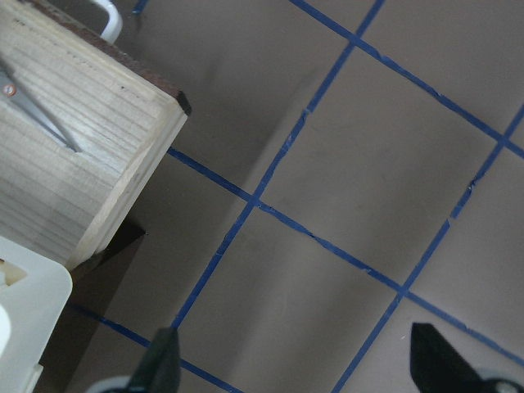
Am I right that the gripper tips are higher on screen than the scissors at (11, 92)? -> no
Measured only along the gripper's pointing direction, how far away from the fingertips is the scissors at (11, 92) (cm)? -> 21.3cm
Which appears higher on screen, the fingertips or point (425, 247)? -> point (425, 247)
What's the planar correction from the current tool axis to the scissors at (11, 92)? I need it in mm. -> left 251mm; up 134mm
